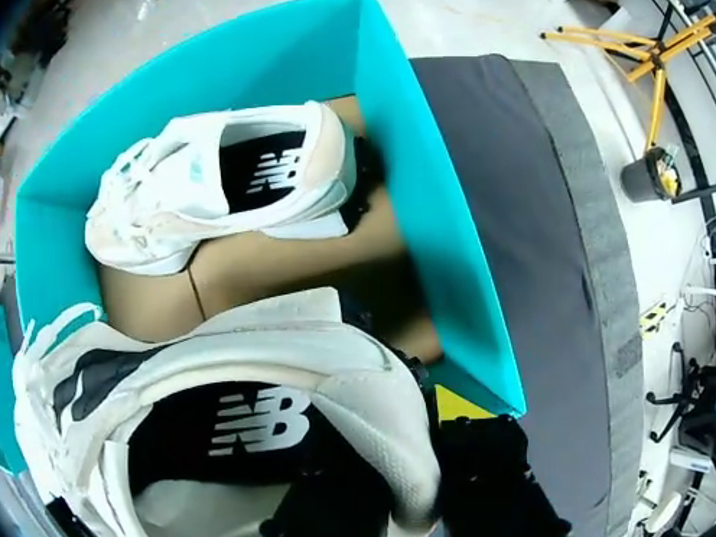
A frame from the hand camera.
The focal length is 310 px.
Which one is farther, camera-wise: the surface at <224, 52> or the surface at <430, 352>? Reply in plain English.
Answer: The surface at <430, 352> is further away.
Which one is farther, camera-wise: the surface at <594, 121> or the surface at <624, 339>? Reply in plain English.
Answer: The surface at <594, 121> is further away.
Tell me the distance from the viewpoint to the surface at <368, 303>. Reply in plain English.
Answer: Looks like 27.3 cm.
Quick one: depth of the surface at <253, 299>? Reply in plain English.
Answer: It's roughly 27.0 cm from the lens.
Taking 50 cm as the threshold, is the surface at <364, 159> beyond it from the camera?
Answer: no
